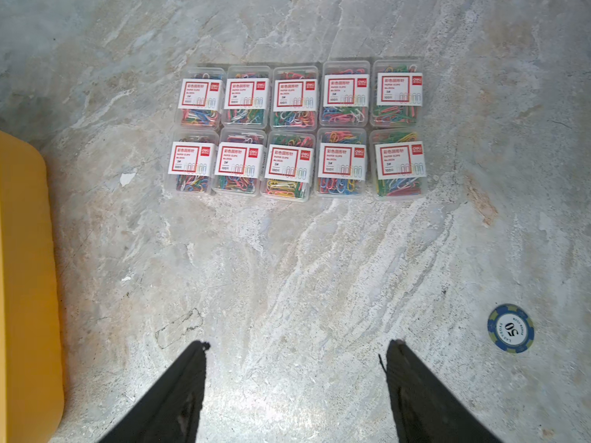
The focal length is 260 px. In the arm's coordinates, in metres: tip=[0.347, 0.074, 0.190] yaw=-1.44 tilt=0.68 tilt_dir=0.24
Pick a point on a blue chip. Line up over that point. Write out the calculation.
Blue chip: at (510, 327)
Spot straight below the gripper: (307, 298)
Error right in the picture ≈ 0.195 m
Error up in the picture ≈ -0.021 m
Picture right, in the arm's axes = (cos(yaw), sin(yaw)) = (cos(-1.44), sin(-1.44)) = (0.130, -0.991)
Picture up, in the arm's axes = (-sin(yaw), cos(yaw)) = (0.991, 0.130)
Move = error right × picture right + error up × picture up = 0.195 × (0.130, -0.991) + (-0.021) × (0.991, 0.130) = (0.005, -0.196) m
Target = tip + move = (0.347, 0.074) + (0.005, -0.196) = (0.352, -0.122) m
Distance to move = √(0.005² + (-0.196)²) = 0.196 m
Lined up before moving (within 0.02 m)? 0.196 ≥ 0.02, so no
